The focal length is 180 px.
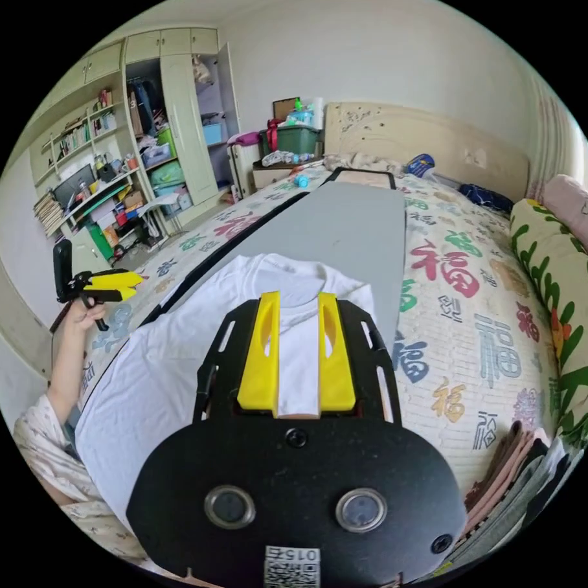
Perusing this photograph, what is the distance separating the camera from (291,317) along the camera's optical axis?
0.339m

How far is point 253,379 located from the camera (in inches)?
2.62

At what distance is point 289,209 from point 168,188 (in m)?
2.177

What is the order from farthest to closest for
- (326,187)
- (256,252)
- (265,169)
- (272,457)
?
(265,169) > (326,187) > (256,252) > (272,457)

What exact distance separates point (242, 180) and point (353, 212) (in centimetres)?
193.8

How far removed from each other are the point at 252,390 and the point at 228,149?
8.521 ft

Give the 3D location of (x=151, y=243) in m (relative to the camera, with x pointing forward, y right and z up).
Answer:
(1.765, -1.723, 0.617)

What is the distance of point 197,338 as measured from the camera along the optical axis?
322mm

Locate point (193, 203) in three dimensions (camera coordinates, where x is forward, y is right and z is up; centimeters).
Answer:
(215.9, -140.2, 126.1)

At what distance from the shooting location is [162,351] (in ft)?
1.005

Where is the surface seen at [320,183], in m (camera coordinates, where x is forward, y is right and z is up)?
(1.043, 0.164, 0.709)

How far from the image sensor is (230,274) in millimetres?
433

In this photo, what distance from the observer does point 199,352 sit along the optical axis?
30.3cm

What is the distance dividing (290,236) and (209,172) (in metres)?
2.497

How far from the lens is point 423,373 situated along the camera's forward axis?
0.245 meters

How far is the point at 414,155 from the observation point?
1.191m

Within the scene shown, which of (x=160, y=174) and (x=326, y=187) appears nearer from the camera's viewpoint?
(x=326, y=187)

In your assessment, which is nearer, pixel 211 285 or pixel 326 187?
pixel 211 285

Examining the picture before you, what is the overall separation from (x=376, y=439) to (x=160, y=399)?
0.363m

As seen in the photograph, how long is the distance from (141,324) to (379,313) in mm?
568

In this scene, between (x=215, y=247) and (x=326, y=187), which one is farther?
(x=326, y=187)

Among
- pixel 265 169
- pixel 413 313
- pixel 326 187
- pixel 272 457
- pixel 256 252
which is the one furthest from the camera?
pixel 265 169

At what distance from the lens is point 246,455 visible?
1.53 inches
